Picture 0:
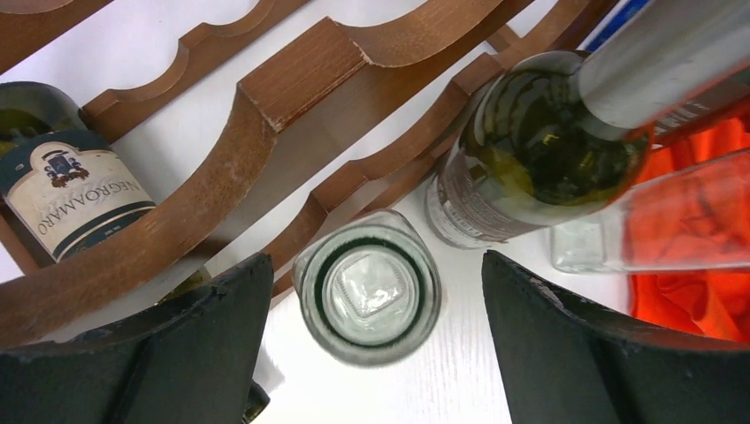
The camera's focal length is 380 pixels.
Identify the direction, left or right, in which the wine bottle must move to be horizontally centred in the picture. left
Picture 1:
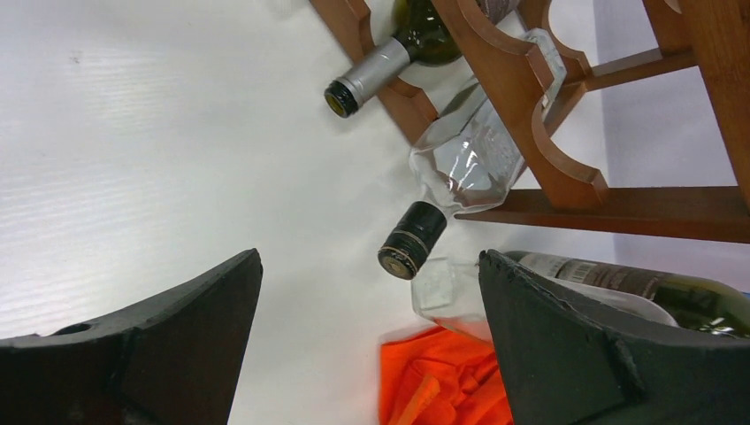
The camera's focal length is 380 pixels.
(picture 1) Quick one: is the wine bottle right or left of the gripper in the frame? right
